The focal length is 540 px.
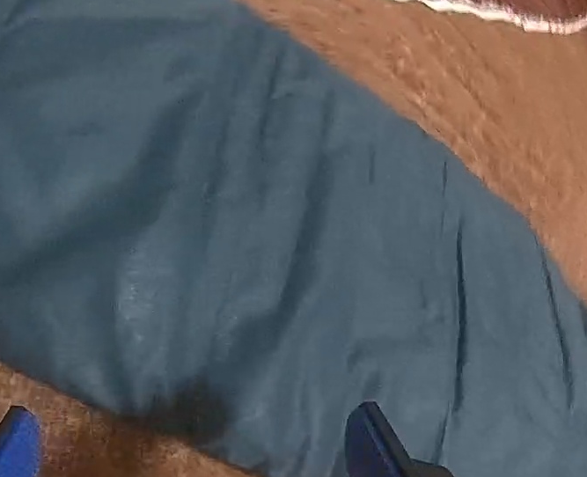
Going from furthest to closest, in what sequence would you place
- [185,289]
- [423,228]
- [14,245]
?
[423,228] → [185,289] → [14,245]

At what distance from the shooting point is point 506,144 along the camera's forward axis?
15.16 inches

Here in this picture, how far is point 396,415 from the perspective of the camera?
0.609 feet

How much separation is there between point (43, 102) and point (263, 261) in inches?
3.25

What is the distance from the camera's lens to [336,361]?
0.587 ft

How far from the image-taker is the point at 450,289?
22.0 cm

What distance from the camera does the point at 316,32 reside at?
0.266 metres

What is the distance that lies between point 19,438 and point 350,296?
123 mm

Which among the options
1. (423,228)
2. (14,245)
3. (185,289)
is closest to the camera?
(14,245)

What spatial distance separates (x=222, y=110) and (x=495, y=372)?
0.502 feet

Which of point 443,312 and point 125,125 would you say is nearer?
point 125,125

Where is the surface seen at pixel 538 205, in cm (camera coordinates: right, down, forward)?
(19.0, -2.8, 39.5)

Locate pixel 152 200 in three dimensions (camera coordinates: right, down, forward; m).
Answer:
(-0.040, -0.011, 0.156)

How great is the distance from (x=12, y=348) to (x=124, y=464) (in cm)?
5.0

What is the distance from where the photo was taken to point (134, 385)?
0.475 ft

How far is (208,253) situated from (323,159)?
6.1cm

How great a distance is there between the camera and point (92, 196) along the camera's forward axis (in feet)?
0.478

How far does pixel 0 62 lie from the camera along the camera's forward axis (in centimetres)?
13.8

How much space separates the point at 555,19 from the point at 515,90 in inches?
18.77

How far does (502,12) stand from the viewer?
1.701ft

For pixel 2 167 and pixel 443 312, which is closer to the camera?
pixel 2 167

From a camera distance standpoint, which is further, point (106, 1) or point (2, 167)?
point (106, 1)

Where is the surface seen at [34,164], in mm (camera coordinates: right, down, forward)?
(-70, -22, 138)
